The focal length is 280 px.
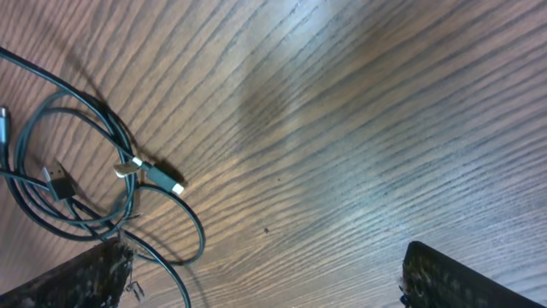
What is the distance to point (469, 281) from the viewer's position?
0.066m

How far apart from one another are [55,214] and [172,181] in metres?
0.142

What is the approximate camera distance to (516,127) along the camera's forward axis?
5.41 inches

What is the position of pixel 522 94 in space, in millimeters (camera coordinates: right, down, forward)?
(120, -28, 131)

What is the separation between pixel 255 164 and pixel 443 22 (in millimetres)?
127

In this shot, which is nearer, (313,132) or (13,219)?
(313,132)

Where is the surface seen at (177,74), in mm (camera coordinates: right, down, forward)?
(-58, -48, 171)

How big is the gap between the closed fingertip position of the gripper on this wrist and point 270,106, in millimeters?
94

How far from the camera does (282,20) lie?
0.143m

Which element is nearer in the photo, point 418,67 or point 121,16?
point 418,67

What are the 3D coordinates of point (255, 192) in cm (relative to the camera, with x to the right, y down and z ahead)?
(-1.1, 2.8, 19.5)

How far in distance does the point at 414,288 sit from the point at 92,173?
0.242 metres

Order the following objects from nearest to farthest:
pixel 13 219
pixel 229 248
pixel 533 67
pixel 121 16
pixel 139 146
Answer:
pixel 533 67, pixel 121 16, pixel 139 146, pixel 229 248, pixel 13 219

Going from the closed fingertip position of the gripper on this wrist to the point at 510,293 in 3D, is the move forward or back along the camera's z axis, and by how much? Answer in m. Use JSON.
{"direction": "back", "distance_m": 0.033}

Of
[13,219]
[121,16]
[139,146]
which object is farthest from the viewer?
[13,219]

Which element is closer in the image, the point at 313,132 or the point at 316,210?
the point at 313,132

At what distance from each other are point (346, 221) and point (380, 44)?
0.112 metres

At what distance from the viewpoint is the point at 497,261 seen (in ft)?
0.566

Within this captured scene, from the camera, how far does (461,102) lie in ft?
0.455

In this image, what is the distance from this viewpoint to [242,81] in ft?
0.533

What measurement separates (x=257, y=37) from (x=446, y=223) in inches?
6.23

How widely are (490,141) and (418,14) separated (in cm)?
7.6

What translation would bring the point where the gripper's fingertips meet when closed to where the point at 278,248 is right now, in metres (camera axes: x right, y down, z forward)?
(0.006, 0.039, 0.119)

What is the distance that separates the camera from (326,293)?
0.223m

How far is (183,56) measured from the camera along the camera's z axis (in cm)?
16.5

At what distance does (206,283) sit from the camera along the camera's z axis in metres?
0.256

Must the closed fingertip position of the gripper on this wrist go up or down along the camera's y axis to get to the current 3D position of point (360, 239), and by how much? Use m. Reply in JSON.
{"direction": "down", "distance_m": 0.025}
